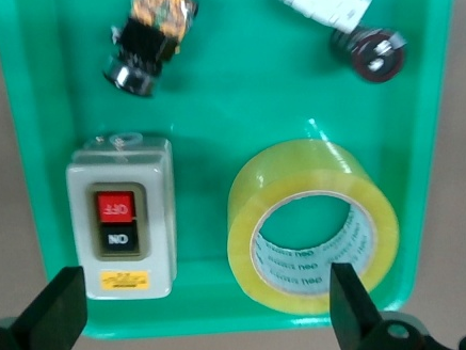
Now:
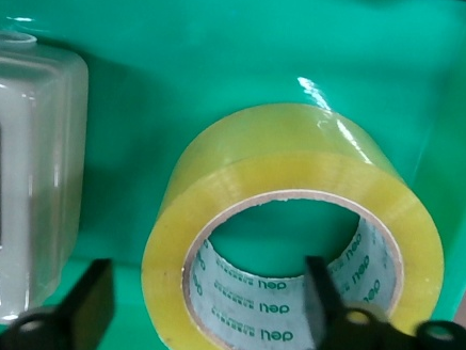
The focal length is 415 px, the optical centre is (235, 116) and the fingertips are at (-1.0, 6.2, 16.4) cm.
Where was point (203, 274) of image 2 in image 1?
[261, 252]
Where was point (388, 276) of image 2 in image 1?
[369, 231]
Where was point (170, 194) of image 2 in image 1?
[233, 209]
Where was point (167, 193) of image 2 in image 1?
[231, 208]
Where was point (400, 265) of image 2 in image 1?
[372, 222]
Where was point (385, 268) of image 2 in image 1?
[366, 226]
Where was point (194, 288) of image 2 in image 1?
[258, 260]
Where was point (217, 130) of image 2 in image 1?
[252, 165]
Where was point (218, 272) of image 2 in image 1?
[269, 251]
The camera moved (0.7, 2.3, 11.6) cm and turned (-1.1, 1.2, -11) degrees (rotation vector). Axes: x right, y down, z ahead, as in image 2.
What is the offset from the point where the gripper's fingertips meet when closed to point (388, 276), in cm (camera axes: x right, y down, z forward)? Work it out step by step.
Match in image 1: (369, 231)
Lens distortion: small
Corrected for the turn = (369, 231) rotated by (1.1, -1.2, 11) degrees = (336, 244)
Parallax in x = 336 - 388 = -52 px
Pixels from centre = 336 - 235 = 101 px
Depth = (focal length * move right - pixels from centre * move ahead) / parallax = (415 * 0.7 - 101 * 11.6) / (-52) = (290.5 - 1171.6) / (-52) = -881.1 / (-52) = 16.9 cm
Right of the camera = (x - centre x) * depth / focal length = (388 - 235) * 16.9 / 415 = 6.2 cm
Down from the camera = (y - centre y) * depth / focal length = (276 - 116) * 16.9 / 415 = 6.5 cm
Offset = (right, down, depth) - fingertips = (6.2, 6.5, 16.9) - (-1.0, 6.2, 16.4) = (7.2, 0.3, 0.5) cm
Between the fingers? no
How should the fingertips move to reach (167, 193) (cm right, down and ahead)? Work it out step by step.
Match in image 1: (231, 208)
Lens distortion: small
Corrected for the turn = (231, 208) rotated by (1.1, -1.2, 11) degrees = (206, 197)
Parallax in x = 206 - 167 = 39 px
Pixels from centre = 206 - 235 = -29 px
Depth = (focal length * move right - pixels from centre * move ahead) / parallax = (415 * 0.7 - (-29) * 11.6) / 39 = (290.5 - (-336.4)) / 39 = 626.9 / 39 = 16.1 cm
Right of the camera = (x - centre x) * depth / focal length = (167 - 235) * 16.1 / 415 = -2.6 cm
Down from the camera = (y - centre y) * depth / focal length = (193 - 116) * 16.1 / 415 = 3.0 cm
Offset = (right, down, depth) - fingertips = (-2.6, 3.0, 16.1) - (-1.0, 6.2, 16.4) = (-1.6, -3.2, -0.3) cm
Between the fingers? no
